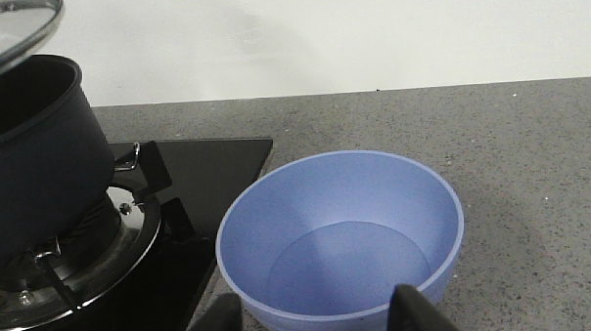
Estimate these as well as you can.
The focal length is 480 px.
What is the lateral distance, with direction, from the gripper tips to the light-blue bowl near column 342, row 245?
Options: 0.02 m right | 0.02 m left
0.02 m right
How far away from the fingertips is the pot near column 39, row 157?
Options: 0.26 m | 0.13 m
0.26 m
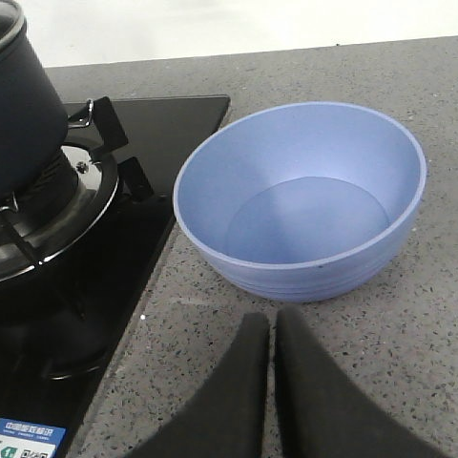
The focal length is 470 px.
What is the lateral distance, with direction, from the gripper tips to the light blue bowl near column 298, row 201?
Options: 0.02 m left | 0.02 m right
0.02 m right
